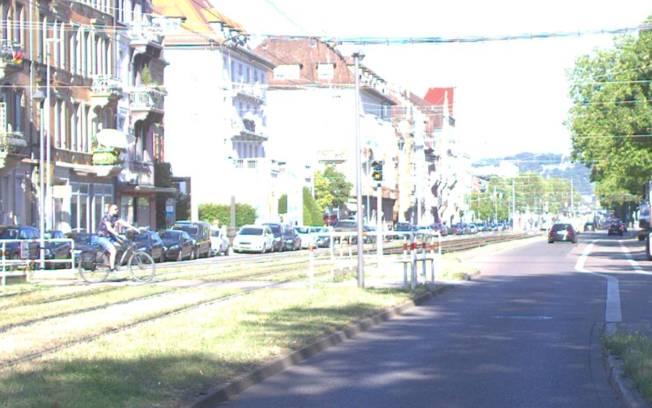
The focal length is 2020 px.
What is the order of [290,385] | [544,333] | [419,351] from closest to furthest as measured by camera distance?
[290,385] < [419,351] < [544,333]

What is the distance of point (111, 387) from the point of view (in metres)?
15.8

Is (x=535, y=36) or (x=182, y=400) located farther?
(x=535, y=36)

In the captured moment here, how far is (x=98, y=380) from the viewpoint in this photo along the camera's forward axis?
16.5 metres

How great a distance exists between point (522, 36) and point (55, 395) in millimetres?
46490

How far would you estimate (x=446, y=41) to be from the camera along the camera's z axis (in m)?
60.9

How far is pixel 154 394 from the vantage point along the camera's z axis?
15616 mm

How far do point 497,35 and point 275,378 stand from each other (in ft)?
138

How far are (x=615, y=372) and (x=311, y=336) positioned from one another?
4.23m

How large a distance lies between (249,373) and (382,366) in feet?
10.2

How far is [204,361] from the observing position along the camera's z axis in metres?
19.1

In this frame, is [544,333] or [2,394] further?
[544,333]

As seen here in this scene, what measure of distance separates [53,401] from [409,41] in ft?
156

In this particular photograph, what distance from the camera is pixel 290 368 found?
20.1 m

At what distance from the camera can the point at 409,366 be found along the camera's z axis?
21343mm

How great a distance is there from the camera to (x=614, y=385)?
19117 millimetres

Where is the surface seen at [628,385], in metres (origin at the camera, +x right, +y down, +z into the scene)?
(2.87, 1.72, 19.07)

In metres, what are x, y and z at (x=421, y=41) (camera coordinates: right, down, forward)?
(2.89, -4.89, 61.15)

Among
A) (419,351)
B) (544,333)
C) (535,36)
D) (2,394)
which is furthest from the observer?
(535,36)

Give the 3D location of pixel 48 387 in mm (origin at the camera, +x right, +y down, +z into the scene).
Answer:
(-2143, 1407, 15711)

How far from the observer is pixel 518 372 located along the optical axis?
20.5 m

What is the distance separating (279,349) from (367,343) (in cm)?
388

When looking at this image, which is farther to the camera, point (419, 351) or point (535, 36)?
point (535, 36)
